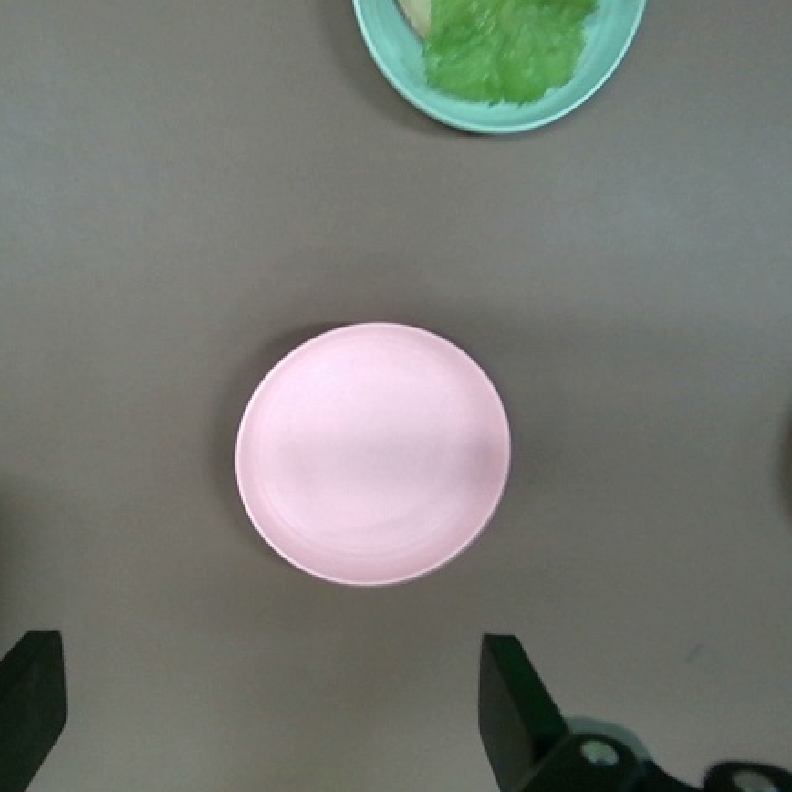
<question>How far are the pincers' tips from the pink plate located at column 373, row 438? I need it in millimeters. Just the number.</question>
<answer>371</answer>
